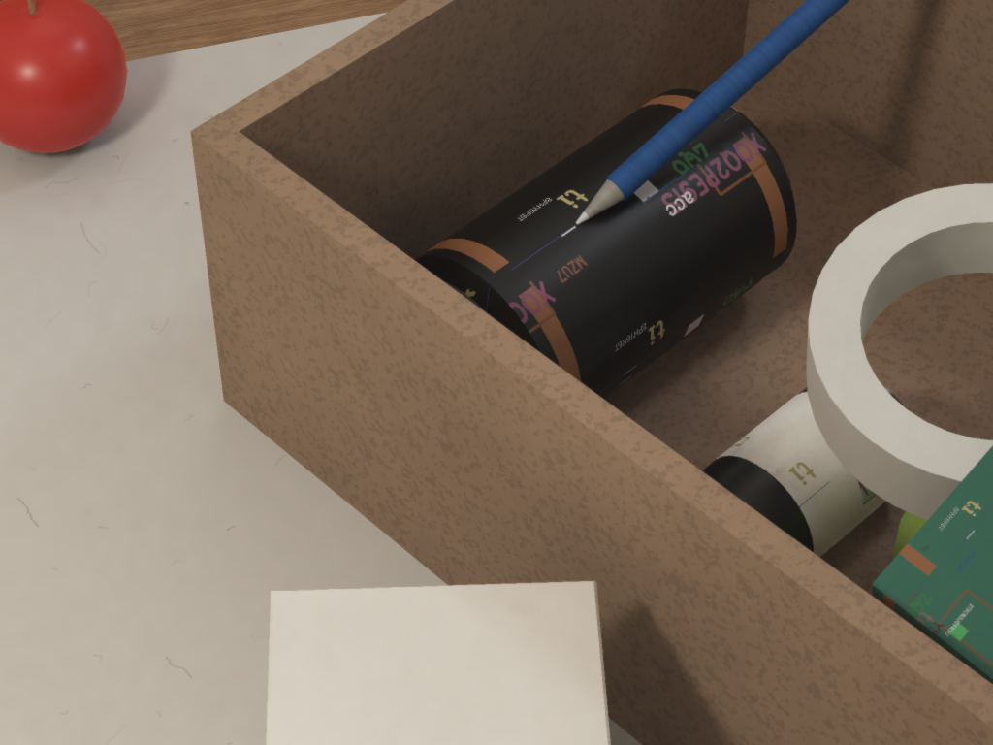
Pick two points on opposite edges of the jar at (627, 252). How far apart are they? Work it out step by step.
Actual span ≈ 7.0 cm
Edges: (564, 159), (684, 337)
Span in the image = √((684 − 564)² + (337 − 159)²) = 215 px
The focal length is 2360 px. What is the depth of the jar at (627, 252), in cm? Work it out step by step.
Depth = focal length × actual span / span in the image = 2360 × 7.0 / 215 = 76.8 cm
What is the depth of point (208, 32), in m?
2.175
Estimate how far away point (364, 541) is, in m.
0.749
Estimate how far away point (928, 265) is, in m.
0.695
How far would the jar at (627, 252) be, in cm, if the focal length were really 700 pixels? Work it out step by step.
Depth = focal length × actual span / span in the image = 700 × 7.0 / 215 = 22.8 cm
